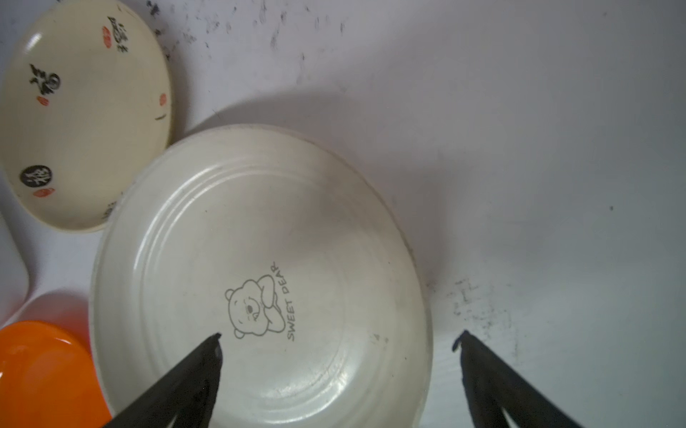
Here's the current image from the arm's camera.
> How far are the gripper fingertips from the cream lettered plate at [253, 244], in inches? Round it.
4
